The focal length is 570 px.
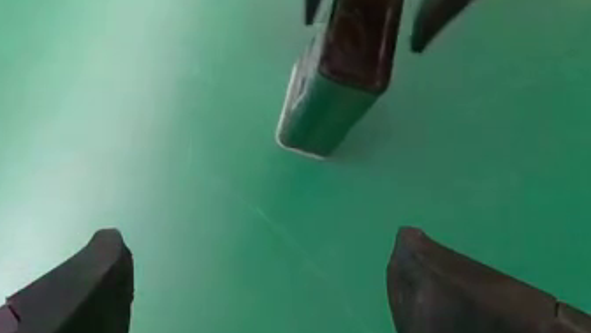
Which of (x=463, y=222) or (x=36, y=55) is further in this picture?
(x=463, y=222)

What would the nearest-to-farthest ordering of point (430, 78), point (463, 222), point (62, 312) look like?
point (62, 312)
point (463, 222)
point (430, 78)

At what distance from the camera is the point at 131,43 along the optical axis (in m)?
0.317

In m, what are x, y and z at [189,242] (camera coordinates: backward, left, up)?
(-0.286, 0.055, -0.039)

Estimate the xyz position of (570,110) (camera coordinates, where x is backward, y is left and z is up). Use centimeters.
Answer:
(-37.4, -16.4, 3.4)

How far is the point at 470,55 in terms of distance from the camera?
37.1 cm

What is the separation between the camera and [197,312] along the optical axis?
27.6 cm

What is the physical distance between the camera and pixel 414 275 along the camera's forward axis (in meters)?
0.096

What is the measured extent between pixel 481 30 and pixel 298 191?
167 millimetres

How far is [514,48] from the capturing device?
0.382 meters

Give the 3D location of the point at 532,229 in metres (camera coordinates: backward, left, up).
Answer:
(-0.338, -0.128, -0.035)

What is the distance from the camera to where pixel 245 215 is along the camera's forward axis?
299mm

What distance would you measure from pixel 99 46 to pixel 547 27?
11.23 inches

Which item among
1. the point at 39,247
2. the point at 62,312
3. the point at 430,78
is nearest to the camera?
the point at 62,312

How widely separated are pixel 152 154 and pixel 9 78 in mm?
90

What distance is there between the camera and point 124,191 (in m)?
0.286

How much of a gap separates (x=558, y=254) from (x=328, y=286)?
133mm

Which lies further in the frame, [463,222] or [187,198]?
[463,222]

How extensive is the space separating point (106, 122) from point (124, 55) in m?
0.043

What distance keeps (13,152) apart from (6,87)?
0.127 feet

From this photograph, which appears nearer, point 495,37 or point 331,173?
point 331,173

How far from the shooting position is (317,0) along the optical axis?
0.262 m

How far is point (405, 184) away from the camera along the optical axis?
12.94 inches
